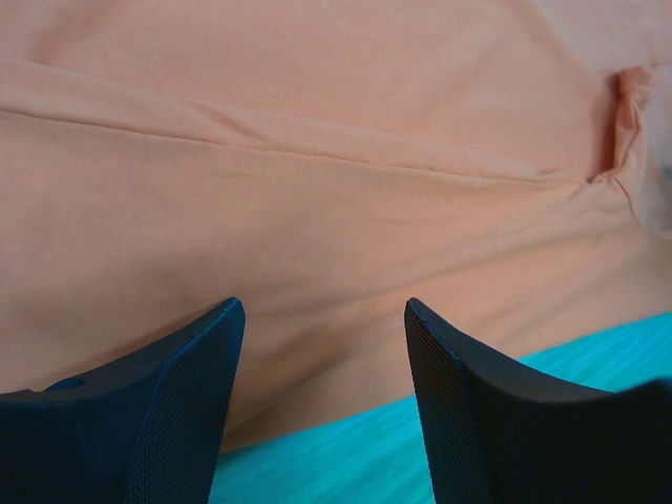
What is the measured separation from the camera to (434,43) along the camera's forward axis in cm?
21.1

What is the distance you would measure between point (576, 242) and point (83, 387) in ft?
0.922

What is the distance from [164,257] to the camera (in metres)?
0.141

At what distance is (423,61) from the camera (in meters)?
0.206

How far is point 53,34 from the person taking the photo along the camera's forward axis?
129 mm

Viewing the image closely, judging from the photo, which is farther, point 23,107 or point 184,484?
point 23,107

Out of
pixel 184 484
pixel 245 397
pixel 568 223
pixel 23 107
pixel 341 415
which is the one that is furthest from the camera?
pixel 568 223

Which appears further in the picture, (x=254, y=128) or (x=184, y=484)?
(x=254, y=128)

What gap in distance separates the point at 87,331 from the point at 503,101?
23.4cm

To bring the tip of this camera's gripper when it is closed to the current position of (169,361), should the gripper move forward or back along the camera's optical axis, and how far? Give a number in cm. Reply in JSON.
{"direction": "back", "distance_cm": 5.9}

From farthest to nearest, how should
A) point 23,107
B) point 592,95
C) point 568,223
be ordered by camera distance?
1. point 592,95
2. point 568,223
3. point 23,107

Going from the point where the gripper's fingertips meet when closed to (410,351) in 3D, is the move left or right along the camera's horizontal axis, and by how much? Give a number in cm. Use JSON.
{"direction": "right", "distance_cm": 3.1}

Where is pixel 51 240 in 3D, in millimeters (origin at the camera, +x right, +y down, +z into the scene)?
(-88, -5, 126)

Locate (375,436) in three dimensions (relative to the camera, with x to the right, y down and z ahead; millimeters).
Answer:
(16, 79, 181)

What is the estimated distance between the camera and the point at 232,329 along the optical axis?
0.451 ft

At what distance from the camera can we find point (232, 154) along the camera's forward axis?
155 mm

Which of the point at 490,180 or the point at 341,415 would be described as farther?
the point at 490,180

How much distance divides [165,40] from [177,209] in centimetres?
6.1

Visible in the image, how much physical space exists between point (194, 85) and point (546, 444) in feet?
0.504

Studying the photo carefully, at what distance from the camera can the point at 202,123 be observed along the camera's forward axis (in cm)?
15.1

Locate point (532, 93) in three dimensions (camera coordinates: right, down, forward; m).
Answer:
(0.119, -0.100, 0.250)

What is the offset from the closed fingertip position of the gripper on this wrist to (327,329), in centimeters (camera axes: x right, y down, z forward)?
(0.2, 1.1, 2.2)

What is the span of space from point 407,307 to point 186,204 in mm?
88

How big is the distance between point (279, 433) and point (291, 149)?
11.3 centimetres

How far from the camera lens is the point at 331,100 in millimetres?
178

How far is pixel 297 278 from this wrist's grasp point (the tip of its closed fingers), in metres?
0.022

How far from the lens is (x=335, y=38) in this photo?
18.2cm
